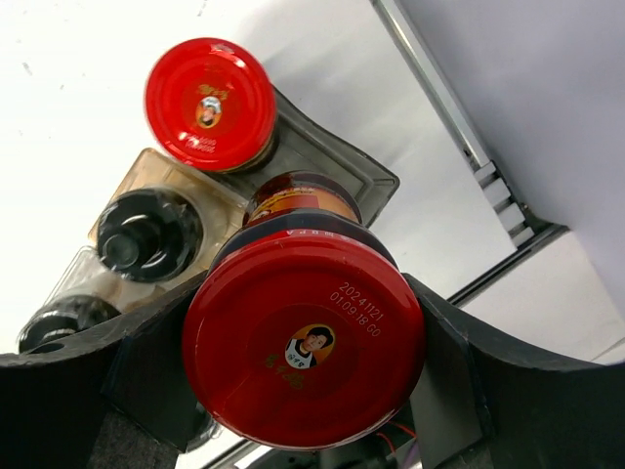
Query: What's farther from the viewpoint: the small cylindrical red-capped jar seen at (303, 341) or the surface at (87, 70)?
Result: surface at (87, 70)
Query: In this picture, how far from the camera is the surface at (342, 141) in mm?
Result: 326
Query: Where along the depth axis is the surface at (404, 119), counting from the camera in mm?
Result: 339
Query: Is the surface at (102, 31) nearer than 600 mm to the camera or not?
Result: Yep.
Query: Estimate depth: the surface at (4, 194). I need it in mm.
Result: 315
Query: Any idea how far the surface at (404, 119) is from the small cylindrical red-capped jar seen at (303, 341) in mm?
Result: 281
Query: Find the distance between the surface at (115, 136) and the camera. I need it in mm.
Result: 317
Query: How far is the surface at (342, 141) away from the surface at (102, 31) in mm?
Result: 213
